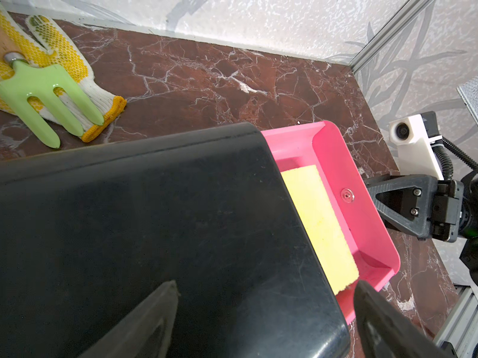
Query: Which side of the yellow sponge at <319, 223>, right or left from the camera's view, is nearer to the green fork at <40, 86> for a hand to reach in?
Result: left
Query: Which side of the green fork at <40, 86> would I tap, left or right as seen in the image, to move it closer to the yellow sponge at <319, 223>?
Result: left
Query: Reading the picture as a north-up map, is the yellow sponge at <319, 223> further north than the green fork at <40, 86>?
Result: no
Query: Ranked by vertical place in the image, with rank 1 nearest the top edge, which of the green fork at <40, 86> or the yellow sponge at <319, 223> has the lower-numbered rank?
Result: the green fork
